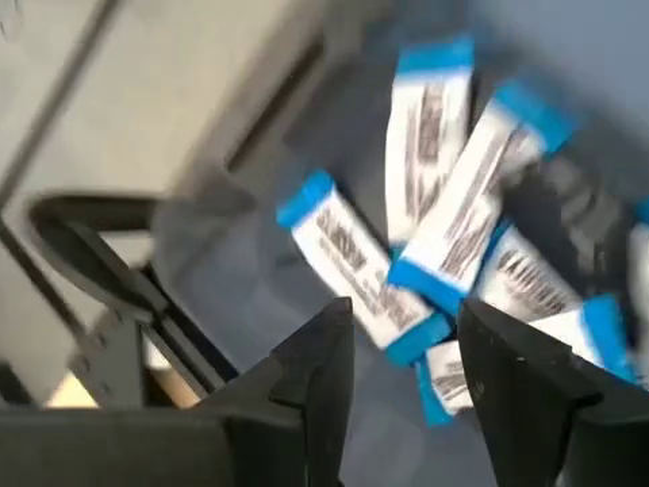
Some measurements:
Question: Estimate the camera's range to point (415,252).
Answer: 16.9 cm

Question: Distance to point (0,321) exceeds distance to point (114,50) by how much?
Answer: 36.1 cm

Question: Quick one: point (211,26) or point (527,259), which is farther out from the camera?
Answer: point (211,26)

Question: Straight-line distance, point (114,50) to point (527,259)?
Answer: 145.1 cm

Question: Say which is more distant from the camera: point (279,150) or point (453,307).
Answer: point (279,150)

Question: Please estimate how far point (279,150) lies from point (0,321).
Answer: 187.8 cm

